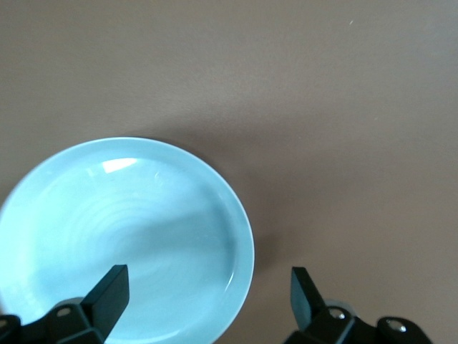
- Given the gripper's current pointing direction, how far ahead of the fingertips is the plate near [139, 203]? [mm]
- Looks like 59mm.
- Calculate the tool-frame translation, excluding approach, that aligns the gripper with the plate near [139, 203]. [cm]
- Shift 6.1cm left and 2.9cm up.
